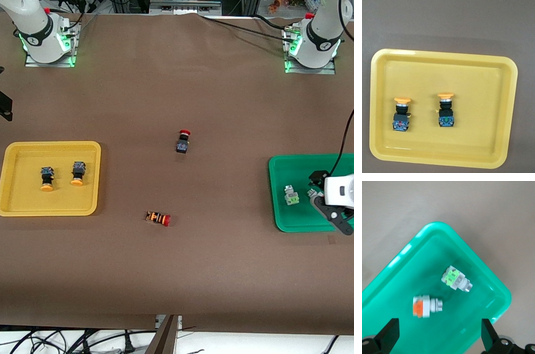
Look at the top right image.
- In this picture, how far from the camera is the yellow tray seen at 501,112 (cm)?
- about 52.5 cm
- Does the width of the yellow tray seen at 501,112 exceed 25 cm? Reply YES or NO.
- YES
